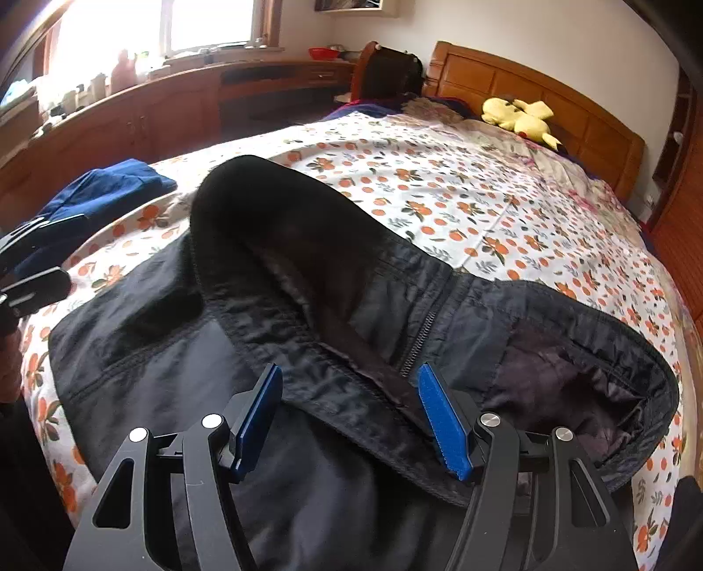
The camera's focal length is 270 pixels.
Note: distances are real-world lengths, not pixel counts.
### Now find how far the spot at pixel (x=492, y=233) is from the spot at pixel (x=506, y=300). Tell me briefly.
Around 23.5 centimeters.

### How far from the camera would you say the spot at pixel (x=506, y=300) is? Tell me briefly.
Looks like 20.7 centimeters.

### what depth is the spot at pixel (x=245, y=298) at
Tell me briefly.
Roughly 16.4 centimeters from the viewpoint.

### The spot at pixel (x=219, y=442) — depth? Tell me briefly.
Depth: 6.5 centimeters.

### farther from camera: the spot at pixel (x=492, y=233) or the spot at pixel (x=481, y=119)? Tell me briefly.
Looks like the spot at pixel (x=481, y=119).

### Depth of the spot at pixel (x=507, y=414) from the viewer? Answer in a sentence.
I'd say 15.4 centimeters.

